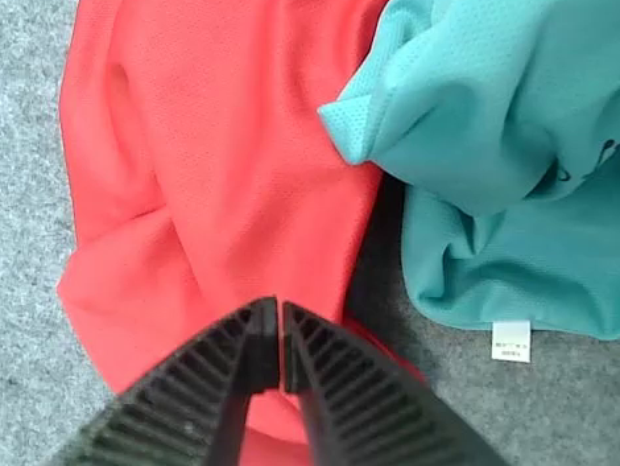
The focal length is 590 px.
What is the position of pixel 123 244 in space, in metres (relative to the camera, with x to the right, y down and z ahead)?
(-0.075, 0.005, 0.241)

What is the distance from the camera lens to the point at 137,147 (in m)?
0.229

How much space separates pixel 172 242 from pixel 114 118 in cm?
5.5

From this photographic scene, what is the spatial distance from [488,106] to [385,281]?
5.02 inches

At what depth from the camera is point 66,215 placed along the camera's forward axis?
0.907ft

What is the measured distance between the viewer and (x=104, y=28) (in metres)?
0.235

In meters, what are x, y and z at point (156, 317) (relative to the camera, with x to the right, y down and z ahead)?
(-0.062, 0.034, 0.243)

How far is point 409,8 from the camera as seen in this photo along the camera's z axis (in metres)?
0.181

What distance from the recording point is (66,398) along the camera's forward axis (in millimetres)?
286

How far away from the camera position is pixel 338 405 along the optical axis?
0.100m

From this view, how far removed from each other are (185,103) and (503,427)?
0.582 ft

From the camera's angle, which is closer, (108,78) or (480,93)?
(480,93)

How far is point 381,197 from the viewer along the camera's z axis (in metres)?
0.245

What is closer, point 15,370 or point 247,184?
point 247,184

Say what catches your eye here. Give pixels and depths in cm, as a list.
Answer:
- red shirt [210,120]: 19.8 cm
- teal shirt [552,94]: 13.6 cm

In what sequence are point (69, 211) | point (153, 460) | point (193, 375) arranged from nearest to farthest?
point (153, 460)
point (193, 375)
point (69, 211)

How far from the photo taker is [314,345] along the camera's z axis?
4.77 inches

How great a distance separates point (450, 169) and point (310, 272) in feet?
0.189
